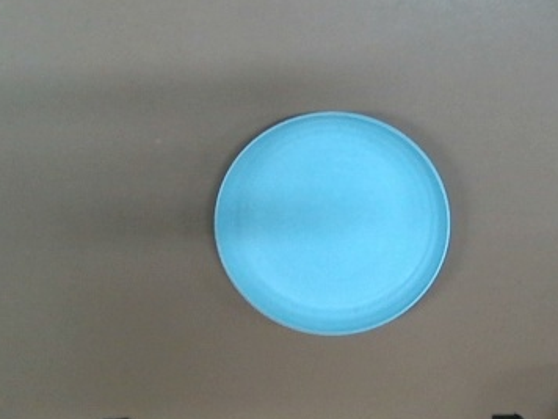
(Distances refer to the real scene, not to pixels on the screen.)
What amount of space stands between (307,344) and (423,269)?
13.3cm

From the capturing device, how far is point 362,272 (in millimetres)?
542

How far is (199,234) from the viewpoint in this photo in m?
0.553

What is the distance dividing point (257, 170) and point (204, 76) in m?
0.089

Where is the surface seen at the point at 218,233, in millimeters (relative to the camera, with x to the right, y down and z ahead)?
(-50, 20, 530)

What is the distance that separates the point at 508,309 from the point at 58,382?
1.427 feet

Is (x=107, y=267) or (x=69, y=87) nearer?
(x=69, y=87)

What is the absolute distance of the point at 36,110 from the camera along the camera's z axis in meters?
0.535

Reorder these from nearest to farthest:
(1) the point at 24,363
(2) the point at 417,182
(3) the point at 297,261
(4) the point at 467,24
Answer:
(4) the point at 467,24 → (2) the point at 417,182 → (3) the point at 297,261 → (1) the point at 24,363

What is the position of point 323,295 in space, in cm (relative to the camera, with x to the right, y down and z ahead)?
(4.1, 7.8, 55.1)

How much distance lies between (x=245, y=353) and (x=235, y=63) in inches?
10.57

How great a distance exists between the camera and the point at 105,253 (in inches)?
22.37

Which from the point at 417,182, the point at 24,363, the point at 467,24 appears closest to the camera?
the point at 467,24

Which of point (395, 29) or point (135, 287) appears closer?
point (395, 29)

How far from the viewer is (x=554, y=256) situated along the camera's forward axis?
523 millimetres

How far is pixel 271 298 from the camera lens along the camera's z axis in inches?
21.66

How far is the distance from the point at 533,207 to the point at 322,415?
28.5 cm

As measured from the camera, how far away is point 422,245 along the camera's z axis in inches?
20.73

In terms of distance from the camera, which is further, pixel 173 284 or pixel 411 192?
pixel 173 284

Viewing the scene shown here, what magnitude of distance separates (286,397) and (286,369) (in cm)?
3.1

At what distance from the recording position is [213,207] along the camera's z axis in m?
0.544

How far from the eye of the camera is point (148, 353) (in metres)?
0.595

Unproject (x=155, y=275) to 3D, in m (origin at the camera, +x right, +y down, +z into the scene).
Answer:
(-0.110, 0.060, 0.570)
